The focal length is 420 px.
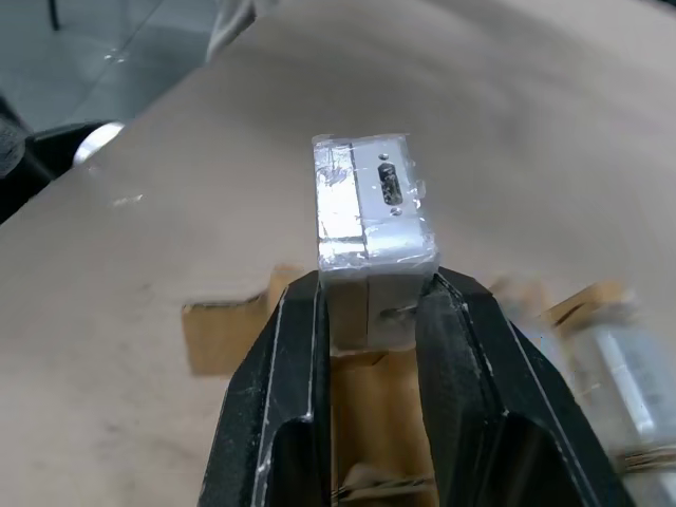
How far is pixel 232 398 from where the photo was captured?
0.06m

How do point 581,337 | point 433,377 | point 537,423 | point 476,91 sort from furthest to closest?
point 476,91 > point 581,337 > point 433,377 > point 537,423

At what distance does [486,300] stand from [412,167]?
0.04 m

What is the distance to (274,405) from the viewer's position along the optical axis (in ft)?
0.20

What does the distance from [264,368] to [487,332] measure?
0.120ft

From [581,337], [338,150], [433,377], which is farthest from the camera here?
[581,337]

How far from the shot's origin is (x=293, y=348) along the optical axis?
0.226 feet

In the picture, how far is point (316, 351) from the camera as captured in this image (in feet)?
0.23

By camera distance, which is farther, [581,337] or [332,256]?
[581,337]

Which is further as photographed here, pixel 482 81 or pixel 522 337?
pixel 482 81

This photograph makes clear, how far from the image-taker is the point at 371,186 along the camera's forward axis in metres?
0.10

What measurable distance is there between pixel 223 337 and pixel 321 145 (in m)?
0.06

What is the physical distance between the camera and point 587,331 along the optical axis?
0.15m

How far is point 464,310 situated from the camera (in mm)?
76

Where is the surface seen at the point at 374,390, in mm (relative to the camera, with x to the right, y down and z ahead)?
(12, 41, 125)

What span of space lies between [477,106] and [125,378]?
0.26 m

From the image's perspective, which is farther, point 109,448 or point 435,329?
point 109,448

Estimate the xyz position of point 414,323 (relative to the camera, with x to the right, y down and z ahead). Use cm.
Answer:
(1.9, 1.7, 9.7)

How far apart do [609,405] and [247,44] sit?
27.9 centimetres

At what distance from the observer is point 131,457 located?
12.4 cm

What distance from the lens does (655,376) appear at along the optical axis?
13.1 centimetres

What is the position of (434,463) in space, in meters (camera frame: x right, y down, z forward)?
(0.019, 0.040, 0.078)
